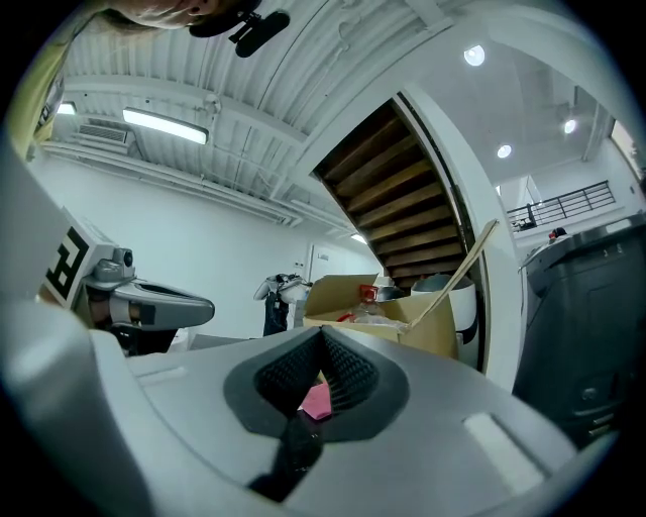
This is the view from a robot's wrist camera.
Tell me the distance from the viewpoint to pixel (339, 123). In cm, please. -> 112.9 cm
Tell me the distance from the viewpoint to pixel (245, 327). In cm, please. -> 215.4 cm
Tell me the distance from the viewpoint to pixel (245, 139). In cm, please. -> 152.6 cm
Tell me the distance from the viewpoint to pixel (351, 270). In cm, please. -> 371.6 cm
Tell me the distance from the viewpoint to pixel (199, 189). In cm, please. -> 185.5 cm
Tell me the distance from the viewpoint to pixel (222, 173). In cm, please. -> 205.3 cm
